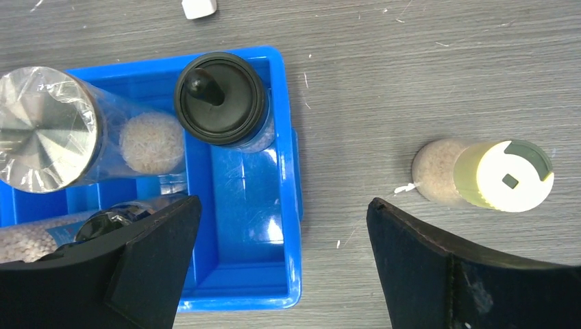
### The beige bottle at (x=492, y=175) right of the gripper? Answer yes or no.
Yes

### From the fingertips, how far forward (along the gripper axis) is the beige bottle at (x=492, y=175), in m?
0.035

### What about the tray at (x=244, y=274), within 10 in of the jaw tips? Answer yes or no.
Yes

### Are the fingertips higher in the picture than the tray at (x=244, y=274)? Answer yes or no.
Yes

